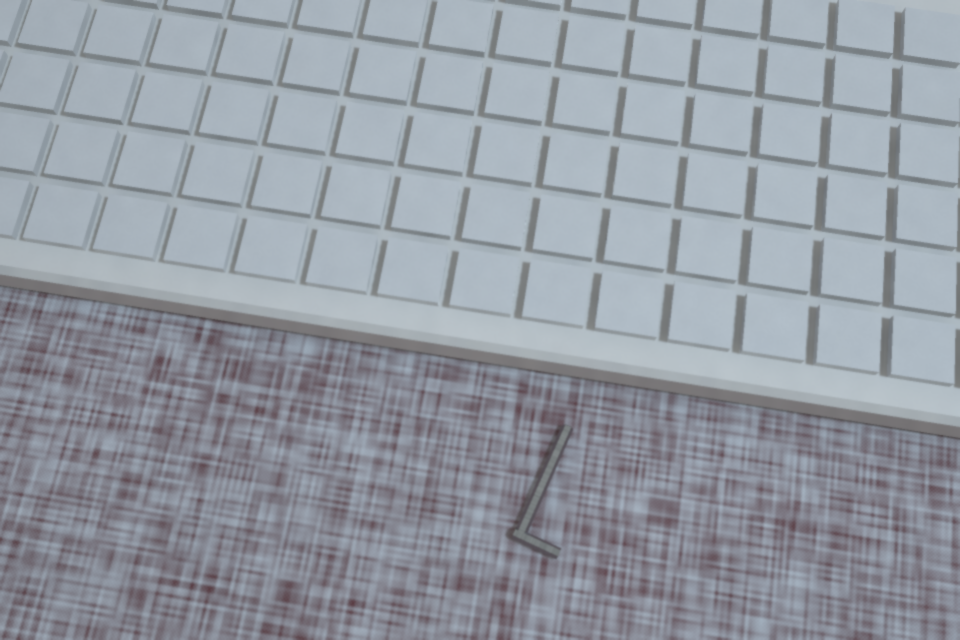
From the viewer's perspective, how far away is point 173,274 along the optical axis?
10.93 inches

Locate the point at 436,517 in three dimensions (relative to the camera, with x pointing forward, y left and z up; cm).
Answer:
(27.2, 1.1, -5.1)

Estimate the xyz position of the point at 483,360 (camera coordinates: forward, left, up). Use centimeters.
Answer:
(28.2, -0.1, -1.1)

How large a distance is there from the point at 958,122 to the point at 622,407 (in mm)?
123

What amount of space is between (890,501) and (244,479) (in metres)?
0.17

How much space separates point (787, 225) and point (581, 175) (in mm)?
57

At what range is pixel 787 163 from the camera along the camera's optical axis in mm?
290

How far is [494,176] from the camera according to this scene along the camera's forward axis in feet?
0.93

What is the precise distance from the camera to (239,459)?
276 mm

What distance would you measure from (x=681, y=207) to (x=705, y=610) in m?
0.11

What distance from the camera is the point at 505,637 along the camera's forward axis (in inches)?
10.34

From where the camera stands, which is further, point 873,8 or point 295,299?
point 873,8

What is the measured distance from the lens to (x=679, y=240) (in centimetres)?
27.9

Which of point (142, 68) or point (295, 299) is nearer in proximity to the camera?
point (295, 299)

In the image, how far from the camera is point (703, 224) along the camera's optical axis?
0.921 feet

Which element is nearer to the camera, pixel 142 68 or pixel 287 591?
pixel 287 591

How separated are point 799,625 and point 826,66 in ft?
0.51

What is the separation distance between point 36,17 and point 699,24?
0.19 metres

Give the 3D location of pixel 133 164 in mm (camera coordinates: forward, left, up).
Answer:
(284, 94, 42)

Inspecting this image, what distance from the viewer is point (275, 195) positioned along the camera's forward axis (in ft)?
0.93

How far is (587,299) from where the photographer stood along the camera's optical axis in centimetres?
27.7
